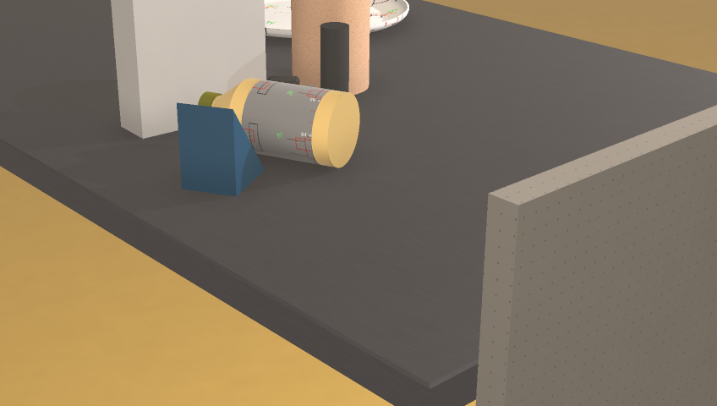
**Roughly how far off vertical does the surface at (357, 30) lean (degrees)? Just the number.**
0

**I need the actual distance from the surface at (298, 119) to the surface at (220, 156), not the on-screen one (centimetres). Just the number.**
8.1

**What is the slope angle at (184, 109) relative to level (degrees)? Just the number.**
90

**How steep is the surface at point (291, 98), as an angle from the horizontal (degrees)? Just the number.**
31

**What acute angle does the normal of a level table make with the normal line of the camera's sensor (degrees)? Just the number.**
67

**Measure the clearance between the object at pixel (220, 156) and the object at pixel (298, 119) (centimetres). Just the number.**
1.8

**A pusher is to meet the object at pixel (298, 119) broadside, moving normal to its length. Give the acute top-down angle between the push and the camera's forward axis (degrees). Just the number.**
24

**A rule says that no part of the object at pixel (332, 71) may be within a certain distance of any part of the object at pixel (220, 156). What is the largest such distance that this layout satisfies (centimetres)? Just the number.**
16.9

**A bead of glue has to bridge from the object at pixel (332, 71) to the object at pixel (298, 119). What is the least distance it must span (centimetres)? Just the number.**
9.6

